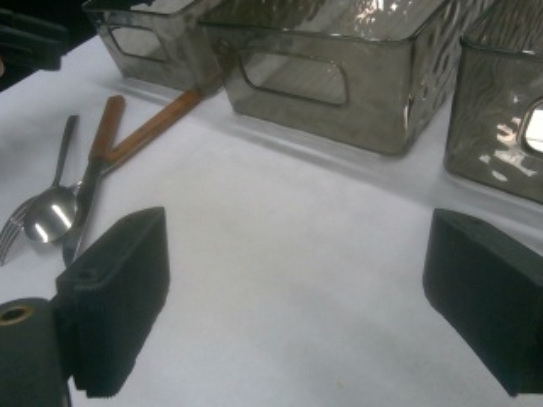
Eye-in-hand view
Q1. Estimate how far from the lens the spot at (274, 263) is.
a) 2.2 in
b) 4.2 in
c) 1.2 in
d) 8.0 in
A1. d

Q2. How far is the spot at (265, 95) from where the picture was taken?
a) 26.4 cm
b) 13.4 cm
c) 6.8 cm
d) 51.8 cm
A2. a

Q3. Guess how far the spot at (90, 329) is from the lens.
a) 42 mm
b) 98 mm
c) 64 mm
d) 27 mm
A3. c

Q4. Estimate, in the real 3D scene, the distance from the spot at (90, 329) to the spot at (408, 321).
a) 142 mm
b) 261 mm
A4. a

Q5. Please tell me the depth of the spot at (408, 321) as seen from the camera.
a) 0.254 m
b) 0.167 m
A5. b

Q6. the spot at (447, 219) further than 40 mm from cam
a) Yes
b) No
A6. a

